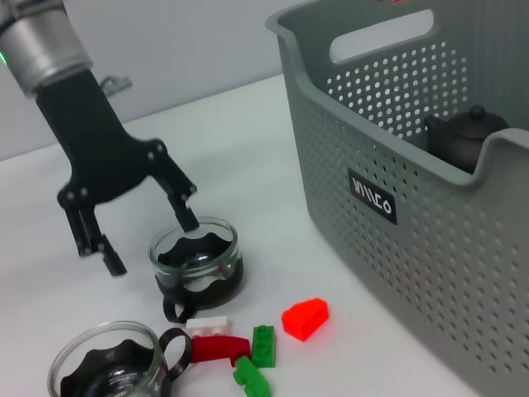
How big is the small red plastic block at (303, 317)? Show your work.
True span: about 3.6 cm
Edges: (288, 333), (321, 300)
Span in the image = sqrt((321 - 288)^2 + (333 - 300)^2) = 47 px
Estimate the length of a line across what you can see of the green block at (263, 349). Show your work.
True span: about 3.2 cm
Edges: (263, 325), (263, 367)
Span in the image = 367 - 325 = 42 px
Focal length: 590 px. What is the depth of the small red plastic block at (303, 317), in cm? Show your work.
Distance from the camera = focal length * true span / span in the image = 590 * 3.6 / 47 = 45.2 cm
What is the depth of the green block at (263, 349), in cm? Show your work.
Distance from the camera = focal length * true span / span in the image = 590 * 3.2 / 42 = 45.0 cm
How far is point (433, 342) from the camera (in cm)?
39.9
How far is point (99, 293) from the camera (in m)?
0.552
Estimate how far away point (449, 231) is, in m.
0.332
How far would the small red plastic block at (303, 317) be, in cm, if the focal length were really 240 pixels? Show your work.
Distance from the camera = focal length * true span / span in the image = 240 * 3.6 / 47 = 18.4 cm
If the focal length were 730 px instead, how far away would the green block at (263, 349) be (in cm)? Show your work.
Distance from the camera = focal length * true span / span in the image = 730 * 3.2 / 42 = 55.6 cm
